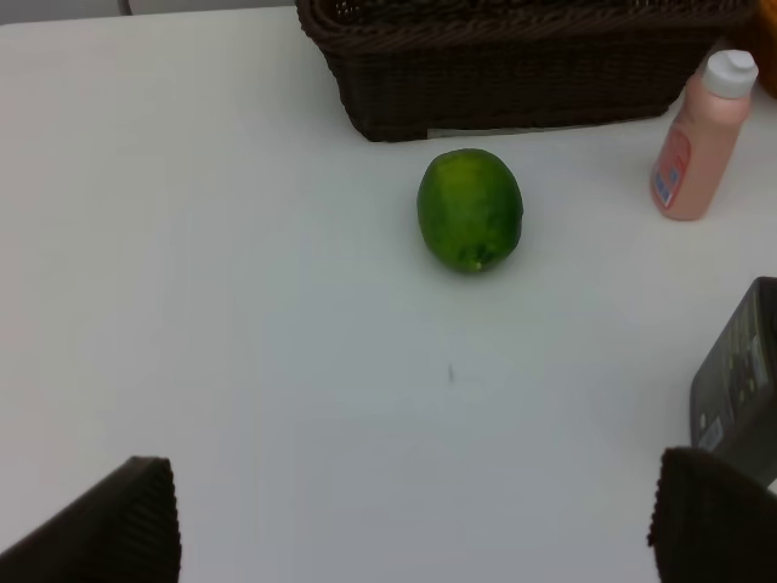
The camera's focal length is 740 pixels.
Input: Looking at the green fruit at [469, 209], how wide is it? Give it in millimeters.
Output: Around 61 mm across.
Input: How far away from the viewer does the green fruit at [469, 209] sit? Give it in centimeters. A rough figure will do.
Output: That's 42 cm.
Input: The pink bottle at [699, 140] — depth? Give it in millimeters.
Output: Somewhere near 427 mm.
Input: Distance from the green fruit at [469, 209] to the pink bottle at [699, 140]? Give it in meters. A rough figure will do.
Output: My estimate is 0.14 m.
